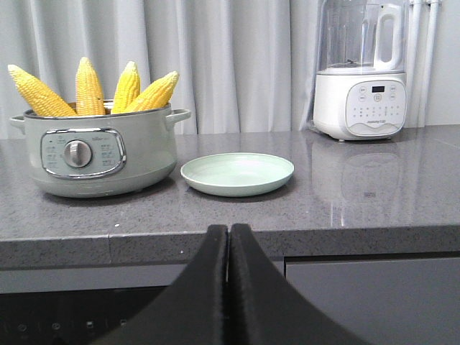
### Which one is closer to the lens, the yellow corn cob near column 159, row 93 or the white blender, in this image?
The yellow corn cob.

